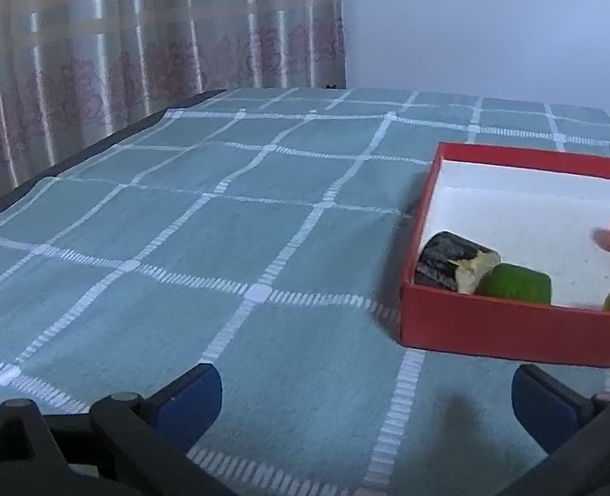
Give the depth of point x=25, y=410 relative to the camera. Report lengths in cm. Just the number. 8.6
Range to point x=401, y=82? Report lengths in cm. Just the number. 123.5
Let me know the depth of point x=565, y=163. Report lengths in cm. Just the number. 32.0
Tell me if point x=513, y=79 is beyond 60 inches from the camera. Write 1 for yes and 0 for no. 0
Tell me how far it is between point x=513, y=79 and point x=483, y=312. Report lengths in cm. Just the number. 105.7
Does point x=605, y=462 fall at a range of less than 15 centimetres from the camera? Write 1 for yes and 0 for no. 1
